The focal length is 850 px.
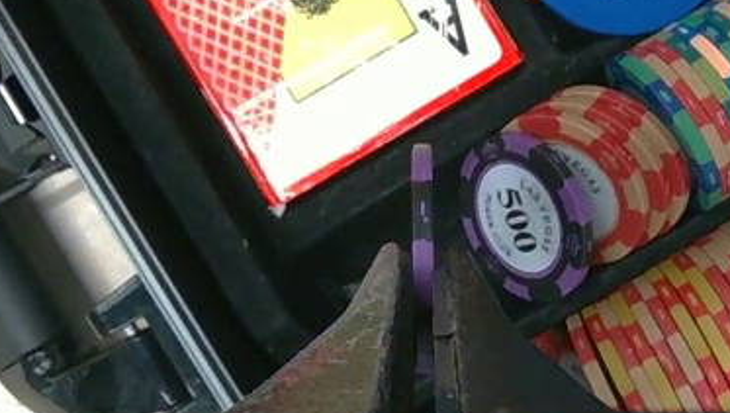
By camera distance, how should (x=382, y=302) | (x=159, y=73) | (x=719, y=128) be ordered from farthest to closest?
(x=159, y=73) → (x=719, y=128) → (x=382, y=302)

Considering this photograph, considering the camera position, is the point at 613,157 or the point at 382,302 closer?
the point at 382,302

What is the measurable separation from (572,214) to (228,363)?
7.7cm

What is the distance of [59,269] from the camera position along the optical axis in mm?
217

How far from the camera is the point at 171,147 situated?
18.2 centimetres

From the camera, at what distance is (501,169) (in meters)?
0.189

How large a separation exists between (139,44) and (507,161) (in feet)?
0.276

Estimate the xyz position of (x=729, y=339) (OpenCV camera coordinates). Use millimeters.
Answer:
(75, 27, 169)

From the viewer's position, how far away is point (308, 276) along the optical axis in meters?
0.199

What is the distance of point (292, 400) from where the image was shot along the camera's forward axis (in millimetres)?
85

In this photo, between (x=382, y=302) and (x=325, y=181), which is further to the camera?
(x=325, y=181)

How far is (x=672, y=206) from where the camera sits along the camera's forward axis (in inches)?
7.03

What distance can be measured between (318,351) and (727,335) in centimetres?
10.5

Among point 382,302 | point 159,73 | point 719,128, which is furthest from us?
point 159,73

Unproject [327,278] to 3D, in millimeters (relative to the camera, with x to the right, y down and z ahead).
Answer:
(-8, 17, 203)

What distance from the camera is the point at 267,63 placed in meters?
0.190

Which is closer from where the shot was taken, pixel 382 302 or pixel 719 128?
pixel 382 302

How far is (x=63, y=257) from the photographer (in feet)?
0.724

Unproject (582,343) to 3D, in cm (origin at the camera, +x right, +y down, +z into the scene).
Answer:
(4.7, 2.9, 18.0)

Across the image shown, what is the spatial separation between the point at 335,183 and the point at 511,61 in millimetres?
48

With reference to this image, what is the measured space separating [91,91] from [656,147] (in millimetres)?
118

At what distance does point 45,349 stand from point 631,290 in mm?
136

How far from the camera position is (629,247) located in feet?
0.605
